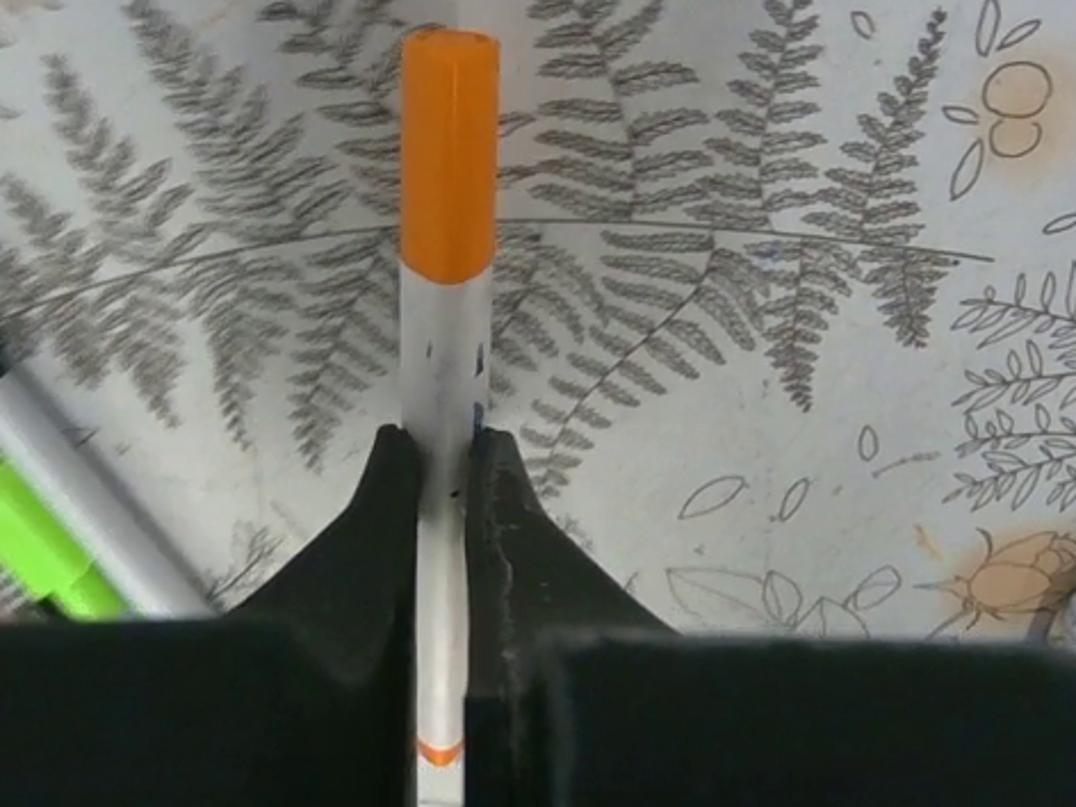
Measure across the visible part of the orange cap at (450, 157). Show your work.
True size ≈ 1.2 cm
Edges: (402, 157), (495, 157)
Apparent size = 495 - 402 = 93 px
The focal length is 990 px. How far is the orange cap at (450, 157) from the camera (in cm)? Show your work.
Distance from the camera = focal length · true size / apparent size = 990 · 1.2 / 93 = 12.8 cm
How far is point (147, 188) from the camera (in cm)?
15.0
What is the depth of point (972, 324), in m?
0.148
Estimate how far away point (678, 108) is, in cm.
13.8
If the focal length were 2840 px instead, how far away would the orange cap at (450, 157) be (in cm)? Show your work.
Distance from the camera = focal length · true size / apparent size = 2840 · 1.2 / 93 = 36.6 cm
